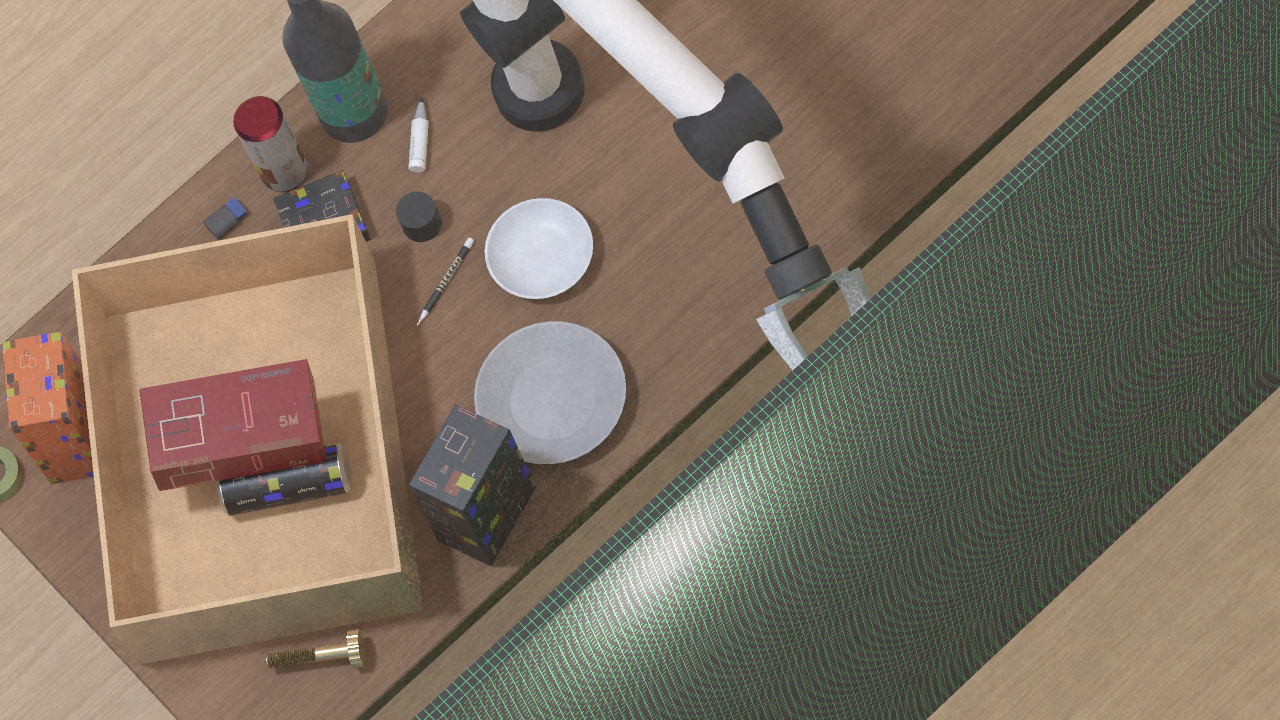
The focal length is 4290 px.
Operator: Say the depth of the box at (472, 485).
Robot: Approximately 4.26 metres
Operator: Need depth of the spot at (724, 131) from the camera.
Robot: Approximately 4.19 metres
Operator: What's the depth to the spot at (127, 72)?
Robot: Approximately 5.57 metres
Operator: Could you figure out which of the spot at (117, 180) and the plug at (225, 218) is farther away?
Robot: The spot at (117, 180)
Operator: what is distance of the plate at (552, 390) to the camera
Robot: Approximately 4.46 metres
